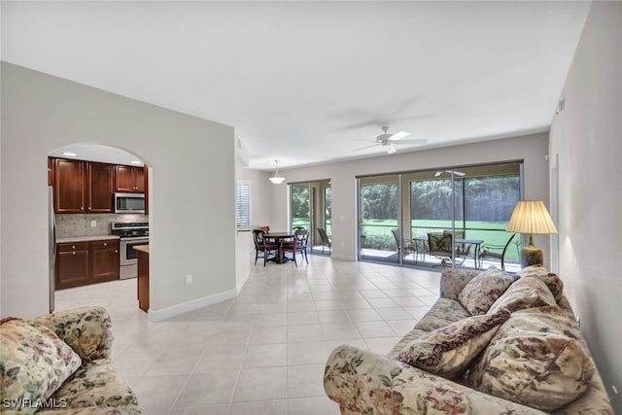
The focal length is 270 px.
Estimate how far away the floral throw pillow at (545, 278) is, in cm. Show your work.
Opposite edges: (521, 268), (561, 296)
True span ≈ 33.9 cm
Apparent span = √((561 - 521)² + (296 - 268)²) = 49 px
Distance from the camera = focal length × true span / apparent span = 270 × 33.9 / 49 = 186.8 cm
